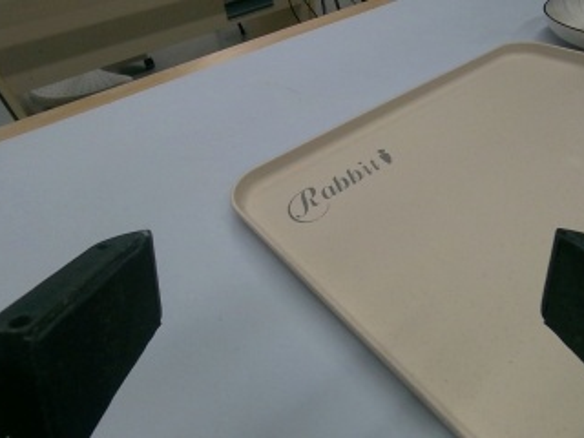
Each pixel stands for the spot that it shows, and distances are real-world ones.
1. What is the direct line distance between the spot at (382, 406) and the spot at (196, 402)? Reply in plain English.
Straight-line distance, the spot at (382, 406) to the spot at (196, 402): 8.7 cm.
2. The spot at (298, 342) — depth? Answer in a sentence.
The estimated depth of the spot at (298, 342) from the camera is 20.5 cm.
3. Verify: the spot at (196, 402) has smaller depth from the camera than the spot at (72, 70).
yep
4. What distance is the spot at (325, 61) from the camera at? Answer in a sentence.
The camera is separated from the spot at (325, 61) by 46.3 cm.
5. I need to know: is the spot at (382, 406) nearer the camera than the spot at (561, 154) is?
yep
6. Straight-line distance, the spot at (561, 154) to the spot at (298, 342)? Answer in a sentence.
Going straight from the spot at (561, 154) to the spot at (298, 342) covers 24.0 cm.
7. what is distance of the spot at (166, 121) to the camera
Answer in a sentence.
The spot at (166, 121) has a depth from the camera of 40.1 cm.
